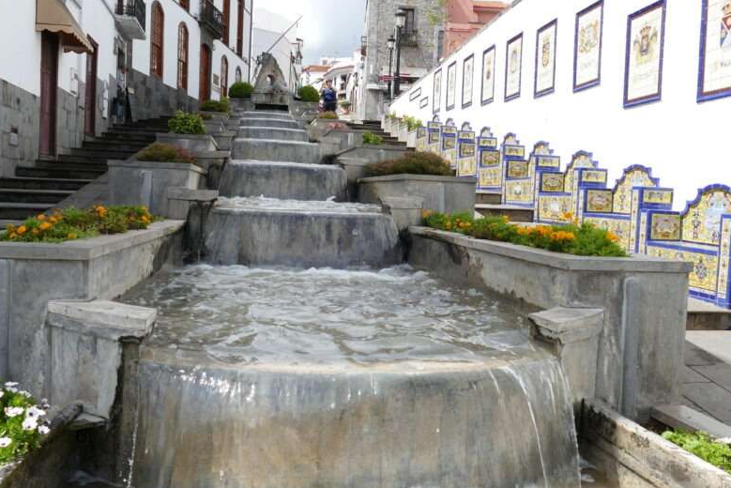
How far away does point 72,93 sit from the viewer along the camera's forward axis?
1493cm

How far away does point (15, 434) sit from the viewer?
339cm

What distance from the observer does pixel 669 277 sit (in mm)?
4776

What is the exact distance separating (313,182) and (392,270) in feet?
11.0

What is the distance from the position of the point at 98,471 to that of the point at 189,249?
443 cm

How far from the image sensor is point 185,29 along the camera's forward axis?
2695 cm

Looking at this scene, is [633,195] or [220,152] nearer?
[633,195]

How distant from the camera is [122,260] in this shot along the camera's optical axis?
5373 millimetres

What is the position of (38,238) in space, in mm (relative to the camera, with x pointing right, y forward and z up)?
(-2149, 4542, 35)

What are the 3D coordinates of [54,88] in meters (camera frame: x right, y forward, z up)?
(-6.26, 13.87, 3.14)

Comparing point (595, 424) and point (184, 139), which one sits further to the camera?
point (184, 139)

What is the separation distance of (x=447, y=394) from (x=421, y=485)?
51cm

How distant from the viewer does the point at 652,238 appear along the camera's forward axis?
8195 mm

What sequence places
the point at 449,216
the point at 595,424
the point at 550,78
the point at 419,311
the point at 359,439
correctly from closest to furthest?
the point at 359,439
the point at 595,424
the point at 419,311
the point at 449,216
the point at 550,78

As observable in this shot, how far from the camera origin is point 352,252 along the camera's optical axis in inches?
334

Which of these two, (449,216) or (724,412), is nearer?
(724,412)

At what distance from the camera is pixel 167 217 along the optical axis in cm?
842

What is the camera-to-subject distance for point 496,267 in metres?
6.34

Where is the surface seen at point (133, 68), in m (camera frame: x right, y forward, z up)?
(-7.16, 21.21, 5.41)

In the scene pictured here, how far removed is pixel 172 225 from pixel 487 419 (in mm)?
4562

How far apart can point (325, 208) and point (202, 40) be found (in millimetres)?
22330

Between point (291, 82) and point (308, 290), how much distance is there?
173 ft

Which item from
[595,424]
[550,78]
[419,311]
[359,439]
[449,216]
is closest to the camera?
[359,439]
